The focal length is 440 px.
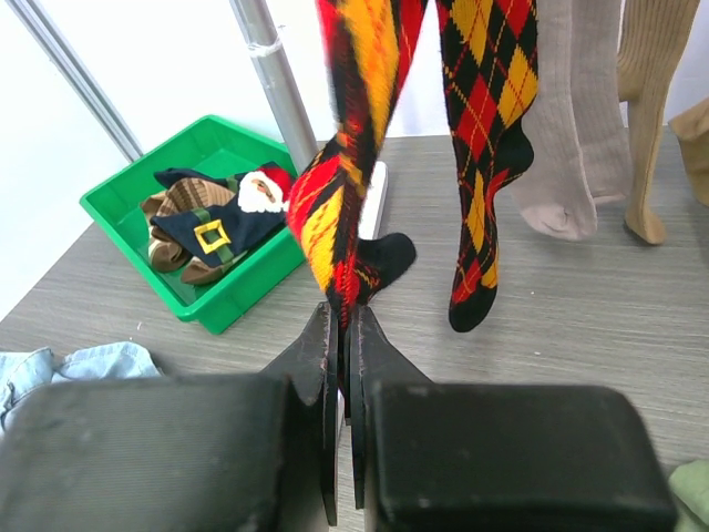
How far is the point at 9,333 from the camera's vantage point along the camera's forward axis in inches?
22.50

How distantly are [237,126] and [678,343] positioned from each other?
2.001 ft

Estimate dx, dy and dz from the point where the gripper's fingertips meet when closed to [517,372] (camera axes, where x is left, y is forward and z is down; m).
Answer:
(-0.138, 0.212, 0.072)

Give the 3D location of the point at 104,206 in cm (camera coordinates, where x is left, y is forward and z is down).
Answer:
(38.4, 65.7, -9.0)

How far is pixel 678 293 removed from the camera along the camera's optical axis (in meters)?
0.371

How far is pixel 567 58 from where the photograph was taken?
0.272 metres

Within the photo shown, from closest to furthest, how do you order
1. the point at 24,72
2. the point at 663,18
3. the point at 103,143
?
the point at 663,18
the point at 24,72
the point at 103,143

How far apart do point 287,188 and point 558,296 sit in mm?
343

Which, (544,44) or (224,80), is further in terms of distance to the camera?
(224,80)

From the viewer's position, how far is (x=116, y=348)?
17.82 inches

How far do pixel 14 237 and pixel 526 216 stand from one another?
2.411 ft

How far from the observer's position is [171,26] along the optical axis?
620mm

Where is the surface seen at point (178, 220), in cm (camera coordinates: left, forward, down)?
(20.5, 50.0, -5.3)

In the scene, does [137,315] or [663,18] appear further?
[137,315]

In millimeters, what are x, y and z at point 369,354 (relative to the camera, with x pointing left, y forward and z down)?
(-3, 98, 20)

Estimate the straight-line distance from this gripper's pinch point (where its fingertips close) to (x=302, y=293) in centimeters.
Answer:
33.9

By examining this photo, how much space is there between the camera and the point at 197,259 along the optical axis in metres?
0.547

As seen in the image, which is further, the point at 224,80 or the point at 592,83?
the point at 224,80

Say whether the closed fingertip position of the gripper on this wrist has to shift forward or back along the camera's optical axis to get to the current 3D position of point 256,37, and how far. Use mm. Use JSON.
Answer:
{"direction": "forward", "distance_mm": 122}

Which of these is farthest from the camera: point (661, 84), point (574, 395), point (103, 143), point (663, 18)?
point (103, 143)

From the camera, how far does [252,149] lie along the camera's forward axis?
66.0 cm

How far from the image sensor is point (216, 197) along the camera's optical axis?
0.554 meters

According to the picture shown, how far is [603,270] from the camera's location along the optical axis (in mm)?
404

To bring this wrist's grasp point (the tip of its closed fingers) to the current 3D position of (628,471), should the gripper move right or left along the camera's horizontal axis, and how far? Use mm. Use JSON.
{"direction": "right", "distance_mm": 22}

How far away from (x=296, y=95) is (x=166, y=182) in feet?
1.127

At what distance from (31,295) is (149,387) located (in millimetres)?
736

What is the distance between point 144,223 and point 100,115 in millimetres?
265
